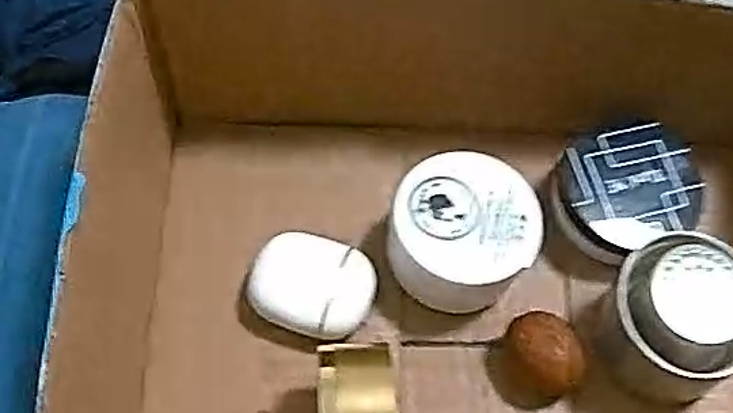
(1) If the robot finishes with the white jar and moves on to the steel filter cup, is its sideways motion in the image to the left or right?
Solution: Right
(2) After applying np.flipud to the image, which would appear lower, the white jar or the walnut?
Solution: The white jar
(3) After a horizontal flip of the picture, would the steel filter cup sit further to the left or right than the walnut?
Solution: Left
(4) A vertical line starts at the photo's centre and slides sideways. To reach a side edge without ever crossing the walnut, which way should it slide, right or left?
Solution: Left
